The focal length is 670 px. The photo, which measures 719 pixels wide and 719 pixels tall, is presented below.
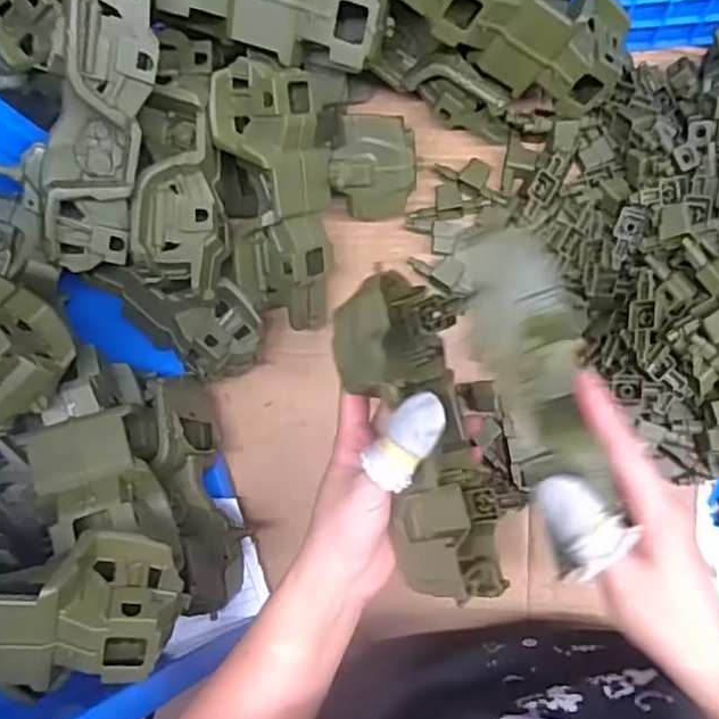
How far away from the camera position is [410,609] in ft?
1.670

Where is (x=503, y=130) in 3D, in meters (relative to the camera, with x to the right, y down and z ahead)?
(0.121, -0.187, 0.575)

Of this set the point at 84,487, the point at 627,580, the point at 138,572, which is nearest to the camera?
the point at 627,580

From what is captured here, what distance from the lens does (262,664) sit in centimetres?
33.0

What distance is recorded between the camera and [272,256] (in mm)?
528

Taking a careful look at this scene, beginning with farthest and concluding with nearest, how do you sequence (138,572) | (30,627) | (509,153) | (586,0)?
1. (509,153)
2. (586,0)
3. (138,572)
4. (30,627)

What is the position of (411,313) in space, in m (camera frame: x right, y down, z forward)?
(0.031, -0.025, 0.392)

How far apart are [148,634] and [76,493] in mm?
128

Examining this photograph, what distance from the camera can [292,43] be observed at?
0.487m

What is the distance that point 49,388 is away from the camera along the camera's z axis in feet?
1.393

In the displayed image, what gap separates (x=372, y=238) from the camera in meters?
0.598

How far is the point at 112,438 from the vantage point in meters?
0.445

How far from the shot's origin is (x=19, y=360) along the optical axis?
40.4 centimetres

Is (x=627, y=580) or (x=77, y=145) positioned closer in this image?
(x=627, y=580)

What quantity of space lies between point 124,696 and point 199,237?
29.6cm

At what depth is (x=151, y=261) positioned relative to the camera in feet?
1.564

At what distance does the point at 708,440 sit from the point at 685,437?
0.056ft

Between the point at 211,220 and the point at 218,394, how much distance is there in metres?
0.172

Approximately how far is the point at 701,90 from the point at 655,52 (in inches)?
3.39

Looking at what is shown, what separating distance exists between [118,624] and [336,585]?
0.111 metres

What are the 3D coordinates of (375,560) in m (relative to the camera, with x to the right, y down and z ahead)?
(0.009, 0.110, 0.352)

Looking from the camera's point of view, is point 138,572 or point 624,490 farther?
point 138,572

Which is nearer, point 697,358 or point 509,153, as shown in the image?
point 697,358
